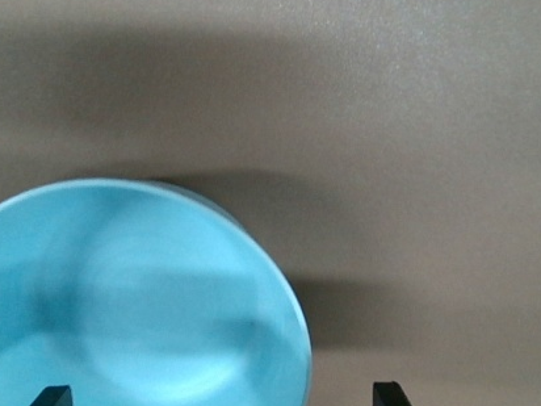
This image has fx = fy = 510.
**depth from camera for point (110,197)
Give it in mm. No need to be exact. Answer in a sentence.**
It's roughly 184 mm from the lens.

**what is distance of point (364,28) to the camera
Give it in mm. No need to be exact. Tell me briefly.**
Roughly 172 mm.

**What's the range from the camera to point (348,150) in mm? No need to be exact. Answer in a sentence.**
It's 183 mm away.

